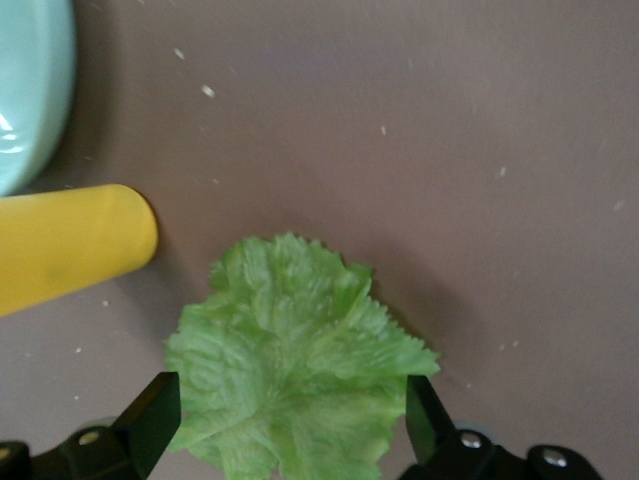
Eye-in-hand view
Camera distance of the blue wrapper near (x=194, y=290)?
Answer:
I can't spot any blue wrapper.
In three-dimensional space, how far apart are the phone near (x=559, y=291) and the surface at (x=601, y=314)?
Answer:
I can't find the phone in this picture.
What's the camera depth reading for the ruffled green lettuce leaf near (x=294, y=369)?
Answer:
The ruffled green lettuce leaf near (x=294, y=369) is at a depth of 6.7 inches.
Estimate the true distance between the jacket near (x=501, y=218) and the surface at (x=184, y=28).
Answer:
I don't see the jacket anywhere in the frame.
